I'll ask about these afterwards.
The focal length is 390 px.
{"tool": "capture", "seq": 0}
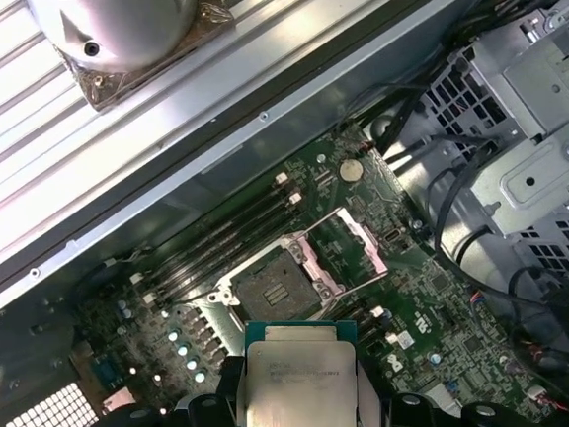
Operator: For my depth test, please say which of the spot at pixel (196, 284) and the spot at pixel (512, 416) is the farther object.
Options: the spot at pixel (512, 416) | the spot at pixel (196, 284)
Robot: the spot at pixel (196, 284)
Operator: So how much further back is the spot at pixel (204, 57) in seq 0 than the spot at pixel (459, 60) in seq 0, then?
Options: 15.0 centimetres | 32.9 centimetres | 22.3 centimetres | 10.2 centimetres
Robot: 10.2 centimetres
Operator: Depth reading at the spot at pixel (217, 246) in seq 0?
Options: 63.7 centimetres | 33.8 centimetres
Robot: 33.8 centimetres
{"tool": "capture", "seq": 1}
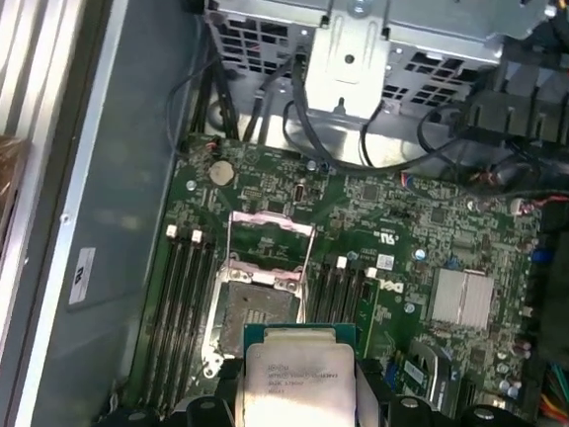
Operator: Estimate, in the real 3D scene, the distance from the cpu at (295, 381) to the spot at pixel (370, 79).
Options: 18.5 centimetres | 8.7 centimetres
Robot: 18.5 centimetres
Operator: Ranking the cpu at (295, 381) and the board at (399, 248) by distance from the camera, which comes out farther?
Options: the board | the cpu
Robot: the board
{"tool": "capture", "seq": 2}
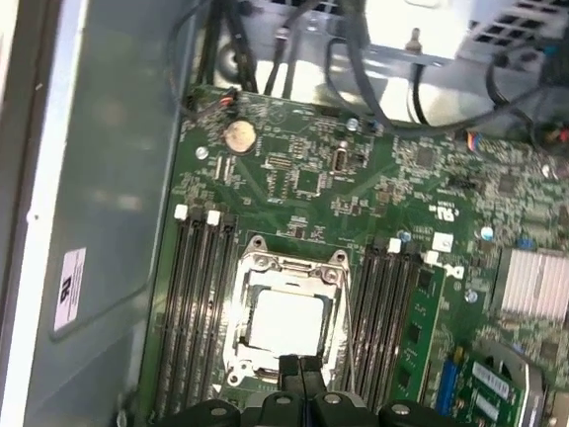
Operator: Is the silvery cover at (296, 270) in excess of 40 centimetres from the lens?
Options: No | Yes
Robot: No
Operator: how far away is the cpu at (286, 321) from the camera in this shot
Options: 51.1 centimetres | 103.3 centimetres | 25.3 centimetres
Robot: 25.3 centimetres
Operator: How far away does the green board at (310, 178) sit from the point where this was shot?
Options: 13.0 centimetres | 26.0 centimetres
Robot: 26.0 centimetres
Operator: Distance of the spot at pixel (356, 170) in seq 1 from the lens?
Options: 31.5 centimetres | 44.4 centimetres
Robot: 31.5 centimetres
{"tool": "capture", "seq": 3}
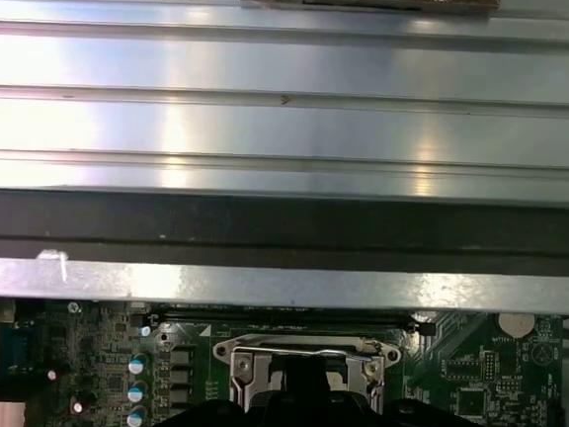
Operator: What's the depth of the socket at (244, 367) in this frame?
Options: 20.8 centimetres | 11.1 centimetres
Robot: 20.8 centimetres
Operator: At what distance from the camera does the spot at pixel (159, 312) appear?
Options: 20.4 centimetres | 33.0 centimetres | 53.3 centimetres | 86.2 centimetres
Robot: 20.4 centimetres
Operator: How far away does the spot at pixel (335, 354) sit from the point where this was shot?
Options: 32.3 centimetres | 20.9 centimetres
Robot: 20.9 centimetres
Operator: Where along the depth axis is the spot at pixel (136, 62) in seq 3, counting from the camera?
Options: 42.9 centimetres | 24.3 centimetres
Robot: 24.3 centimetres
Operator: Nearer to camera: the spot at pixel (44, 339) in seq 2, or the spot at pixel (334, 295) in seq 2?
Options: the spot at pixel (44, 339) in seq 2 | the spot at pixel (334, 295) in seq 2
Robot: the spot at pixel (44, 339) in seq 2
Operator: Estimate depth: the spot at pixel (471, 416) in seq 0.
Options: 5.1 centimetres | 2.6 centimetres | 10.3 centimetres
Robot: 10.3 centimetres
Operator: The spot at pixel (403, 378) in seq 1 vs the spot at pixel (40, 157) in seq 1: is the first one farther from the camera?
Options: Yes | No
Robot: No
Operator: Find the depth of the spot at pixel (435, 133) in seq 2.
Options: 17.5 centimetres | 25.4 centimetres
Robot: 25.4 centimetres
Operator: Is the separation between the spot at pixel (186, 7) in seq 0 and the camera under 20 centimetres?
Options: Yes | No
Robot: No
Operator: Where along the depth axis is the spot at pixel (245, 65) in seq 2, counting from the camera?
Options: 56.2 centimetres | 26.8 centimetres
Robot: 26.8 centimetres
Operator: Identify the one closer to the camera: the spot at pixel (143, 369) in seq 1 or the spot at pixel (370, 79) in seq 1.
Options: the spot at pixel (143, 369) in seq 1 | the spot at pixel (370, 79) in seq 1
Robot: the spot at pixel (370, 79) in seq 1
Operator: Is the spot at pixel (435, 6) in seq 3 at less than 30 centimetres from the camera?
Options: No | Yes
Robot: Yes
